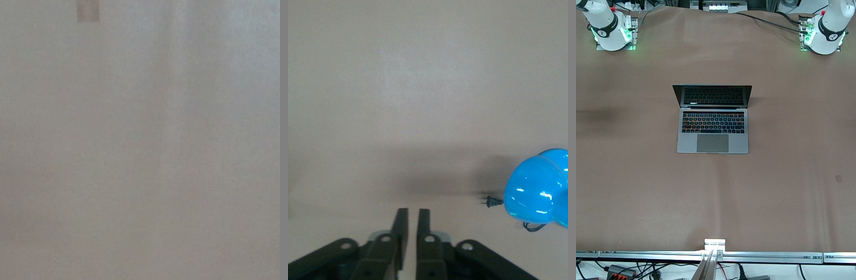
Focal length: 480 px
point <81, 81> depth: 20.6 inches
point <279, 120> depth: 21.6 inches
point <219, 141> distance from viewpoint: 21.6 inches
